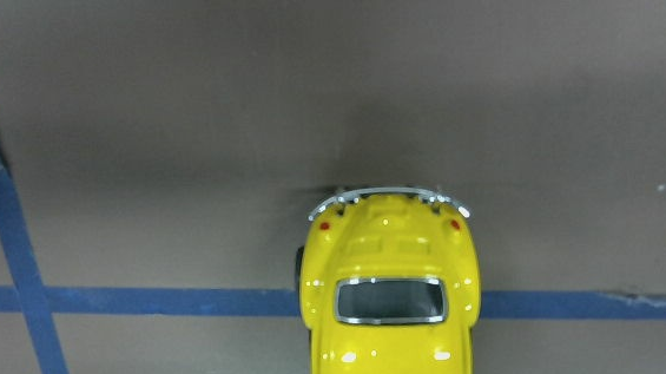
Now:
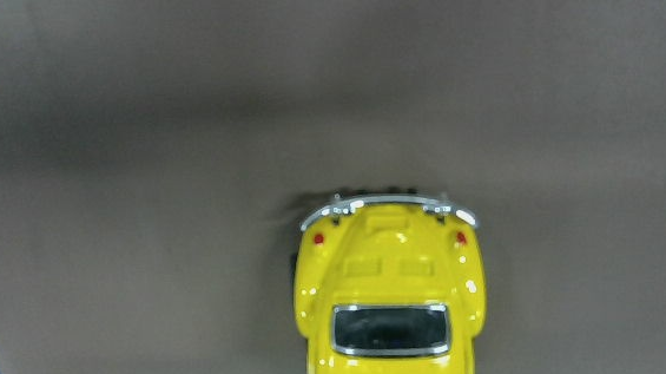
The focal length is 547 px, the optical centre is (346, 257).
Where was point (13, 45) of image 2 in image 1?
out of view
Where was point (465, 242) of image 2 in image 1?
moved
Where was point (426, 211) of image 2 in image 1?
moved
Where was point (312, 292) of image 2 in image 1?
moved
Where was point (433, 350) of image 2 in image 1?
moved
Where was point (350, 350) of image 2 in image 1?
moved
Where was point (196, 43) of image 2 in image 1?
out of view
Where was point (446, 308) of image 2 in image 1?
moved
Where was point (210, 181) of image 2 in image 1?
out of view
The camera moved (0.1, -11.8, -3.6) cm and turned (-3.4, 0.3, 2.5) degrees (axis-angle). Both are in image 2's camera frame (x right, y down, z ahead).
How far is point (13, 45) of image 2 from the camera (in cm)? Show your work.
Same point in image 1: out of view, so can't triangulate
Depth by eye ≈ 12.4 cm
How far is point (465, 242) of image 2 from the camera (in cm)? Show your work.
Same point in image 1: it moved, so can't triangulate
Depth by eye ≈ 12.5 cm
